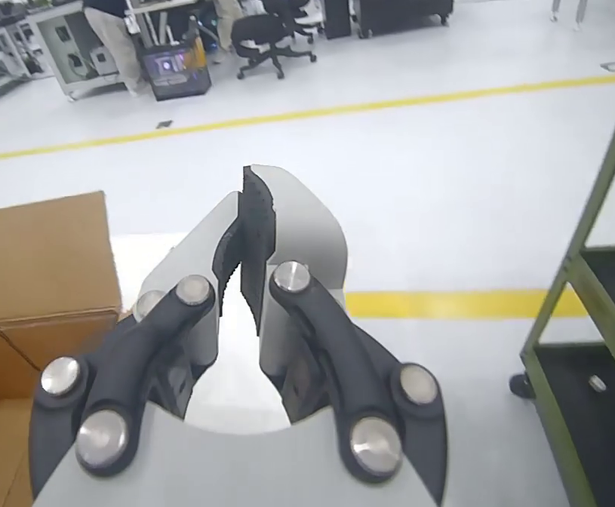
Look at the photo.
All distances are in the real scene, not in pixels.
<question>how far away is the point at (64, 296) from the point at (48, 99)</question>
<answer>approximately 4.37m</answer>
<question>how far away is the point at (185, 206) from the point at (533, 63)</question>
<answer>approximately 2.47m</answer>
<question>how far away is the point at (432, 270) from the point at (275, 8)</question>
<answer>approximately 2.49m</answer>
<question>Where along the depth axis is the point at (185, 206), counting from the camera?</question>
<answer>approximately 1.77m</answer>
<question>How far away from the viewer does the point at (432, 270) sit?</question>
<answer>approximately 1.35m</answer>
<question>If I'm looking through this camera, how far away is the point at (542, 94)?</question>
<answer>approximately 2.13m</answer>
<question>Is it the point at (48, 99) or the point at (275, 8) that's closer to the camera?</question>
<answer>the point at (275, 8)</answer>
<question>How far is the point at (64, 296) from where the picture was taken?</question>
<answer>approximately 0.34m</answer>
